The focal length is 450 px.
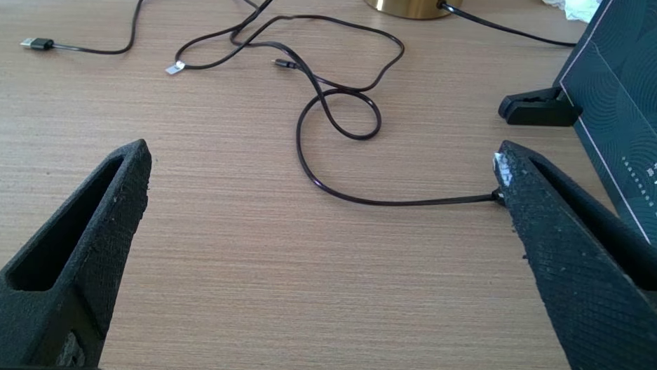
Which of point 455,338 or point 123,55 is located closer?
point 455,338

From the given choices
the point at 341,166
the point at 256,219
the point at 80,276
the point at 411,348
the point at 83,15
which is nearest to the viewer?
the point at 80,276

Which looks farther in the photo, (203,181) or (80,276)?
(203,181)

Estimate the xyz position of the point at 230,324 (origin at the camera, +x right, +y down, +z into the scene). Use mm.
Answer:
(-59, 83, 267)

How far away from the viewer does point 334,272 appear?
29.6cm

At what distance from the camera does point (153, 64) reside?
0.412 meters

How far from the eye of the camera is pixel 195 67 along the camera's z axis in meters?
0.409

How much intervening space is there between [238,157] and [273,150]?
2.8cm

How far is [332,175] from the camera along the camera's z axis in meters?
0.347

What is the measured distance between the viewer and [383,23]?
0.485m

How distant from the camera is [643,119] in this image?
33.1cm

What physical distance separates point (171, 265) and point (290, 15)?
310mm

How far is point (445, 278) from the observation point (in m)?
0.302

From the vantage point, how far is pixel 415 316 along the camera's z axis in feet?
0.929

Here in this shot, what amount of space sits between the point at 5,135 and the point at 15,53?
11.7cm

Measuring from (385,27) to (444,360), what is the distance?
34.3 cm

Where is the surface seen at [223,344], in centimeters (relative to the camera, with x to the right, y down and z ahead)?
(-6.1, 9.2, 25.9)

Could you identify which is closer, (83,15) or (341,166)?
(341,166)

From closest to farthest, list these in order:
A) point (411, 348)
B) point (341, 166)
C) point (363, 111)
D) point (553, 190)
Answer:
point (553, 190) < point (411, 348) < point (341, 166) < point (363, 111)

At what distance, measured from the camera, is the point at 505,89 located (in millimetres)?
431

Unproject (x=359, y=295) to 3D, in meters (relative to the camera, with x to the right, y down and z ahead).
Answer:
(0.019, 0.069, 0.287)

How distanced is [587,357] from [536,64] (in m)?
0.434

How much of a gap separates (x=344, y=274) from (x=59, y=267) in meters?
0.230
